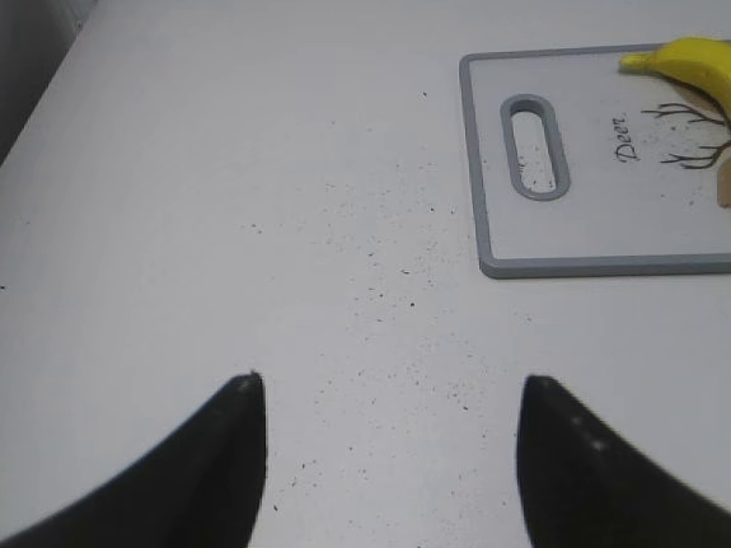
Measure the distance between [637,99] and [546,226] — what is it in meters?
0.148

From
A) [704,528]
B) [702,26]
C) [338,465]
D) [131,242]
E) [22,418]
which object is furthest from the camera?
[702,26]

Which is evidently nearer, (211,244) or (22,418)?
(22,418)

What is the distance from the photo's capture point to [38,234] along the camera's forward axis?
1.474ft

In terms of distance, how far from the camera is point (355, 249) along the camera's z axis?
418 millimetres

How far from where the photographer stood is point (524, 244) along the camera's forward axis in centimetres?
40.0

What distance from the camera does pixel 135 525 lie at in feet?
0.236

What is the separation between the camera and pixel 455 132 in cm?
47.5

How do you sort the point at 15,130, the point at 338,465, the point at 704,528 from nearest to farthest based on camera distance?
the point at 704,528
the point at 338,465
the point at 15,130

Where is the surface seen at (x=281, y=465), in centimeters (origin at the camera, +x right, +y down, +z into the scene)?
(-4.4, 10.2, 33.7)

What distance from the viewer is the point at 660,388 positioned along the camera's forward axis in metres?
0.344

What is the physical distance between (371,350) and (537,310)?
10.3 cm

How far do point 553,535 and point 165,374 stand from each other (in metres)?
0.312

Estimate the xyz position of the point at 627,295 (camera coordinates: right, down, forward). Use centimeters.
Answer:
(16.0, 1.3, 37.9)

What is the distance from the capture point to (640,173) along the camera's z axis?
0.426 m

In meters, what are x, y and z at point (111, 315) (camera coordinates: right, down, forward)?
(-0.161, 0.026, 0.403)

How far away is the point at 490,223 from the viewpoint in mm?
413

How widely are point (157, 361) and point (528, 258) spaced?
0.776ft

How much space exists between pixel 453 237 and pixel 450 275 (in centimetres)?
3.1

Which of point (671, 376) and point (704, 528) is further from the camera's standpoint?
point (671, 376)

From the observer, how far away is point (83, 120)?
20.44 inches

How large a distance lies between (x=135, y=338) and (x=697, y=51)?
44.1cm

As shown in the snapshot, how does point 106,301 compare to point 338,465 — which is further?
point 106,301
